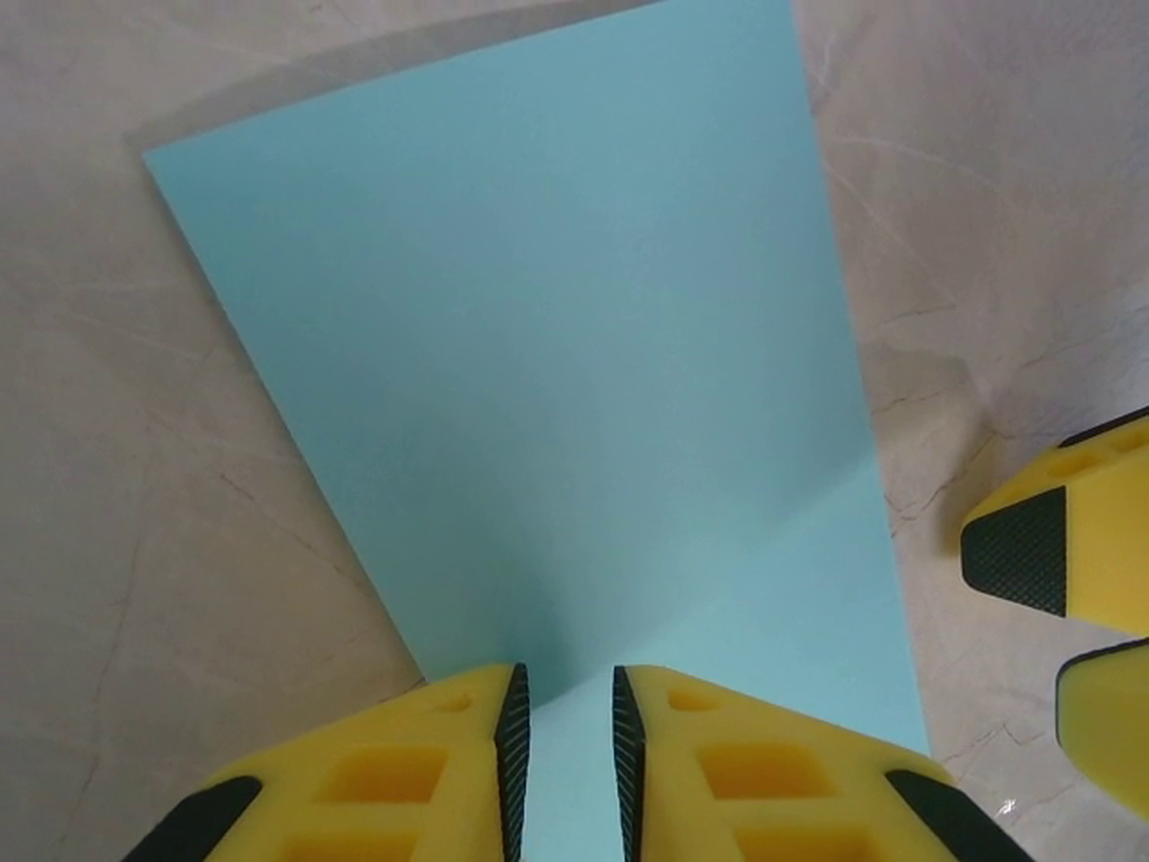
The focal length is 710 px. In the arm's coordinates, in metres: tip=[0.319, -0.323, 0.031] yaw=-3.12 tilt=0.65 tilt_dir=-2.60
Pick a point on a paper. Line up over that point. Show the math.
Paper: at (525, 277)
Where the gripper would land: (527, 666)
Error right in the picture: about -0.001 m
Error up in the picture: about 0.055 m
Picture right, in the arm's axes = (cos(yaw), sin(yaw)) = (cos(-3.12), sin(-3.12)) = (-1.000, -0.022)
Picture up, in the arm's axes = (-sin(yaw), cos(yaw)) = (0.022, -1.000)
Move = error right * picture right + error up * picture up = -0.001 * (-1.000, -0.022) + 0.055 * (0.022, -1.000) = (0.002, -0.055) m
New position = tip + move = (0.319, -0.323) + (0.002, -0.055) = (0.321, -0.378) m
Length of the move = sqrt(0.002^2 + (-0.055)^2) = 0.055 m
Already lined up (within 0.02 m)? 0.055 >= 0.02, so no
